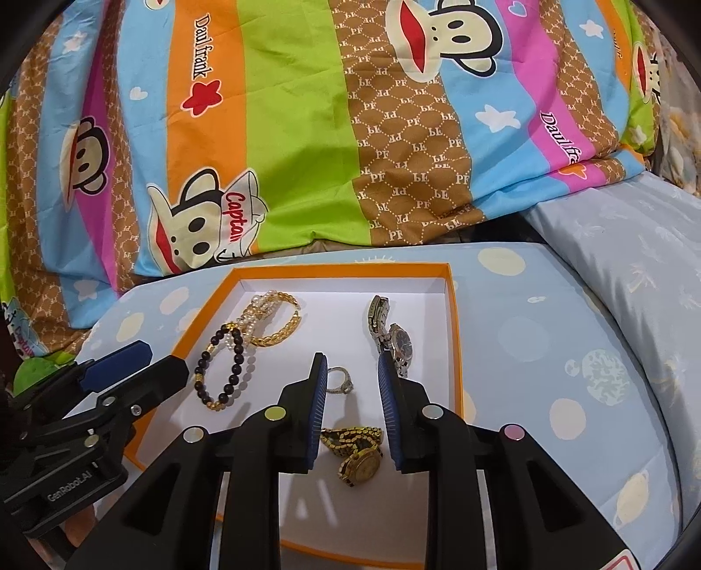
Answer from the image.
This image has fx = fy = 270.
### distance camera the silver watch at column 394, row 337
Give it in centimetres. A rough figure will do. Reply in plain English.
In camera coordinates, the silver watch at column 394, row 337 has a depth of 18 centimetres.

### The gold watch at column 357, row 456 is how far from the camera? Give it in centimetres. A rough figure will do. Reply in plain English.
Measured from the camera, the gold watch at column 357, row 456 is 12 centimetres away.

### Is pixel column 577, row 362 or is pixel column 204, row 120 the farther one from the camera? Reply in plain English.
Ranking pixel column 577, row 362 and pixel column 204, row 120 by depth, the farther comes out as pixel column 204, row 120.

